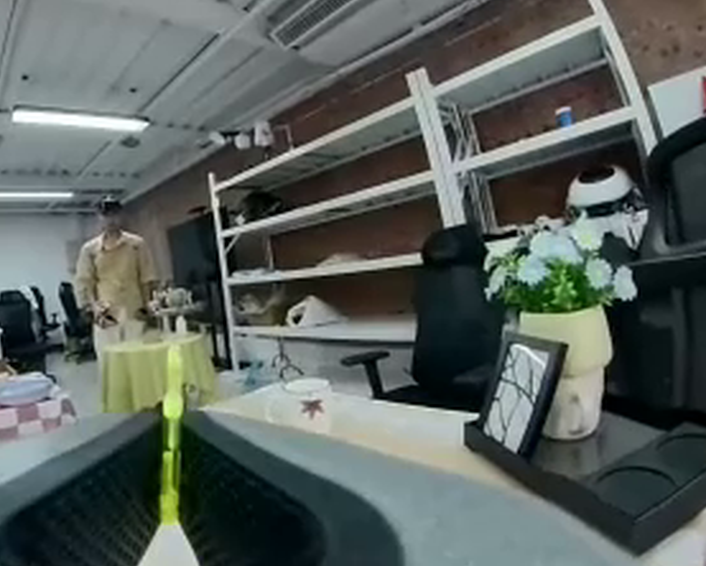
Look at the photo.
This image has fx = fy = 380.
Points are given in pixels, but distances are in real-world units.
[request] Judging from the image, how far is pixel (289, 159) from pixel (230, 289)? Write numbers in words.
[reply] One hundred thirty-two centimetres.
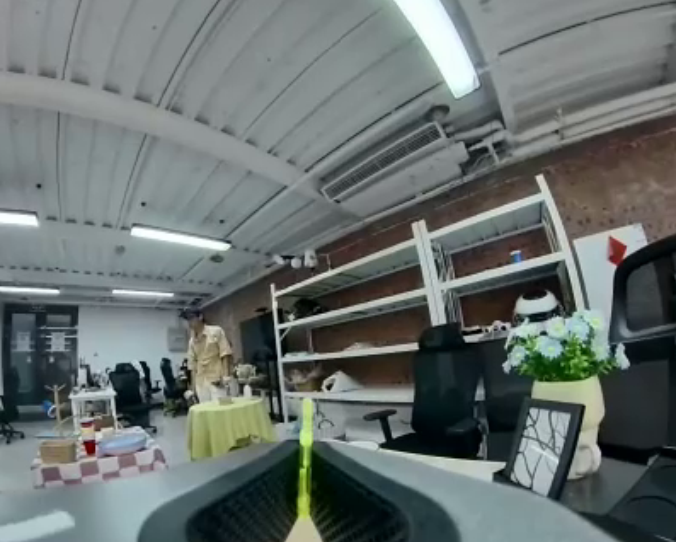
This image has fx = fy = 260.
[request] Judging from the image, how far is pixel (332, 190) from pixel (326, 210)? Write numbers in words.
[reply] Eighty centimetres.
